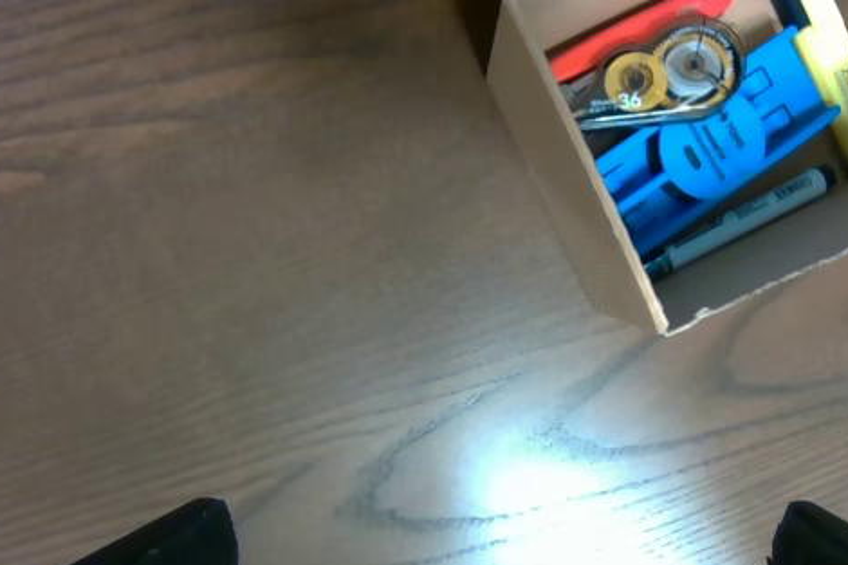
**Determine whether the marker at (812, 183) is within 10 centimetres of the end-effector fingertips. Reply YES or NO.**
NO

